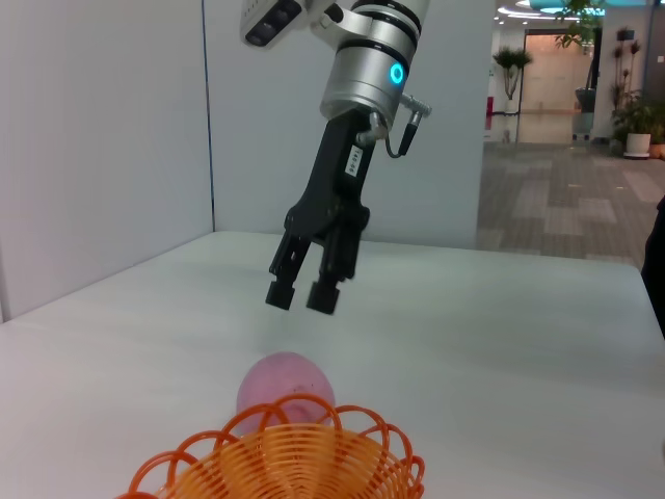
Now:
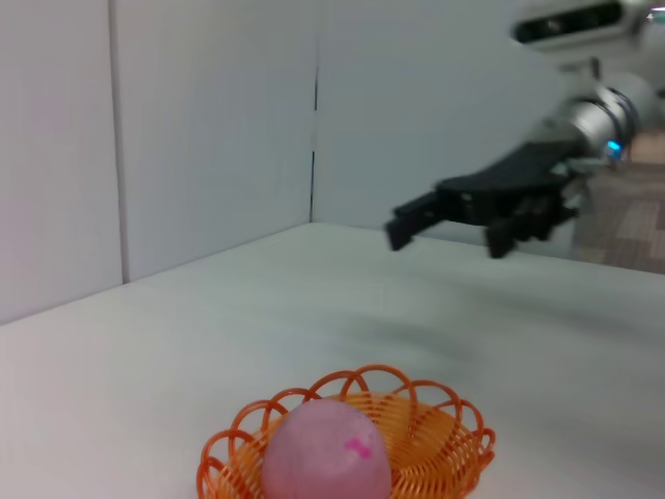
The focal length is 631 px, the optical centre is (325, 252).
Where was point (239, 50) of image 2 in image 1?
[114, 54]
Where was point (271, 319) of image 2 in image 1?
[176, 347]
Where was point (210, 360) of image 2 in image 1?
[109, 404]
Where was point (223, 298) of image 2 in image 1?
[121, 328]
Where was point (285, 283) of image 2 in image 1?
[189, 302]
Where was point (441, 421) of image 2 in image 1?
[367, 449]
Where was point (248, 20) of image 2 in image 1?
[121, 21]
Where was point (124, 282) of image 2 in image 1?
[5, 320]
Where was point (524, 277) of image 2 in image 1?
[432, 270]
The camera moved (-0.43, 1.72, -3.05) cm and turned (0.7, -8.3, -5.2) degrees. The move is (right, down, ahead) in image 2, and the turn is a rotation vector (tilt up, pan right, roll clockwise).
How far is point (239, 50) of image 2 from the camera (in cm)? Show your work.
Match in image 1: (114, 54)
Lens distortion: small
Without the rotation = (114, 54) rotated by (-0.7, 8.3, 5.2) degrees = (230, 56)
Disparity in x = 230 - 239 = -9 px, too small to triangulate
Depth ≈ 74.5 cm
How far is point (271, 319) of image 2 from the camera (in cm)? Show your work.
Match in image 1: (176, 347)
Lens distortion: small
Without the rotation = (176, 347) rotated by (-0.7, 8.3, 5.2) degrees = (262, 343)
Disparity in y = 343 - 319 = 24 px
Pixels from centre = 343 - 252 = 91 px
Depth = (focal length × move down - pixels from centre × move ahead) / disparity = (631 × 1.72 - 91 × (-3.05)) / 24 = (1085.32 - (-277.55)) / 24 = 1362.87 / 24 = 56.8 cm
